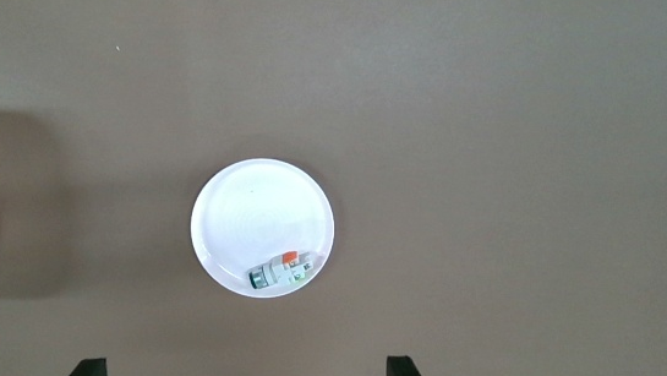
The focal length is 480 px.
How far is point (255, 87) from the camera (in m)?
0.597
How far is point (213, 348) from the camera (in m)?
0.662
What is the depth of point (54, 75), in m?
0.602
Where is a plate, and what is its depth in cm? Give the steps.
Position in the image: (260, 211)
Edges: (191, 227), (333, 227)
Size in pixels = 333 - 191 = 142 px
True size ≈ 18.4 cm
Depth = focal length × true size / size in pixels = 480 × 18.4 / 142 = 62.2 cm
